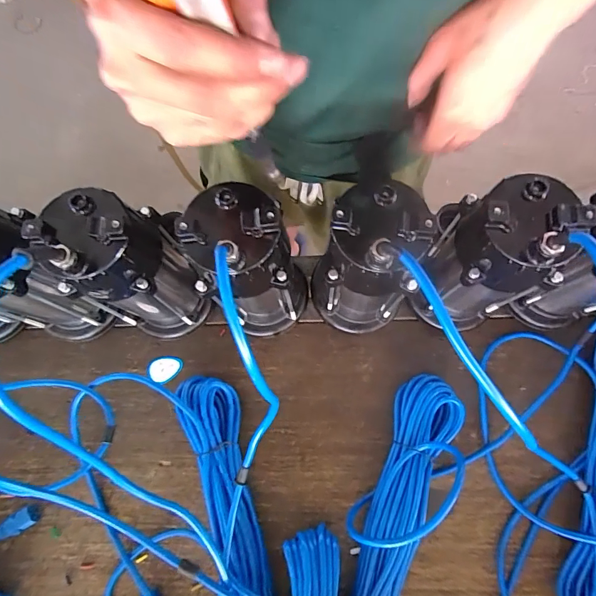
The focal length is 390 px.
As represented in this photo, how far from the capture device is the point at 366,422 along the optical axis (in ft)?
1.663

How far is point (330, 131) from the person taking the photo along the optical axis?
1.343ft

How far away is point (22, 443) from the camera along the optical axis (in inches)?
19.93

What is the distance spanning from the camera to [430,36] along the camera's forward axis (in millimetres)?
299

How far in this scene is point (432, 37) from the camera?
0.978 ft

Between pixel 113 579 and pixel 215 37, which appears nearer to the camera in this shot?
pixel 215 37

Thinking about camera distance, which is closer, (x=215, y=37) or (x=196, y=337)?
(x=215, y=37)

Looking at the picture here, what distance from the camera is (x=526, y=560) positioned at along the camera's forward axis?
1.467 feet

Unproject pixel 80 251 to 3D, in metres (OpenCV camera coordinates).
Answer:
(-0.178, -0.037, 0.325)

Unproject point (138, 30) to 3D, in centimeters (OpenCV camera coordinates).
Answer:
(-7.1, -12.0, 17.7)

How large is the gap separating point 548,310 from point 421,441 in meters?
0.245

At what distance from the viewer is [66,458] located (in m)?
0.513

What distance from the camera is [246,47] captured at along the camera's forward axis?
17.4 centimetres

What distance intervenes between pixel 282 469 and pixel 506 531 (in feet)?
0.923

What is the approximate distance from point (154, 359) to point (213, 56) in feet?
1.466

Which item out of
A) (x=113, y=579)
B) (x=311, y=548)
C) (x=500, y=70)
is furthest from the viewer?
(x=113, y=579)

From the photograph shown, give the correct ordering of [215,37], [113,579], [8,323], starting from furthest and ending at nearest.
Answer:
[8,323]
[113,579]
[215,37]

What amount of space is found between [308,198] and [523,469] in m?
0.456

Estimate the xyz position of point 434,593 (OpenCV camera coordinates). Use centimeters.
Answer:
(16.3, 35.4, 45.3)

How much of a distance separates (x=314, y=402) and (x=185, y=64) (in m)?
0.428

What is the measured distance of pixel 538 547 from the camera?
450mm

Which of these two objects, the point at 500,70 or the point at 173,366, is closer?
the point at 500,70

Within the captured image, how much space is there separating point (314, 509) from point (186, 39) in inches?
19.68
